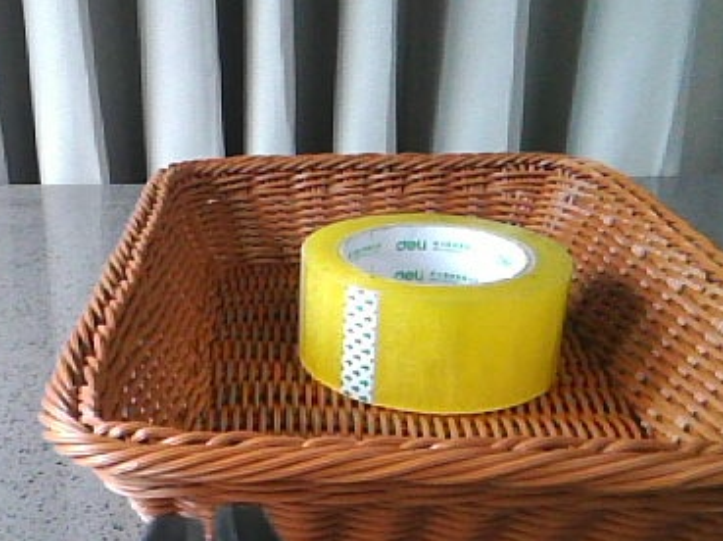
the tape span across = 107 millimeters
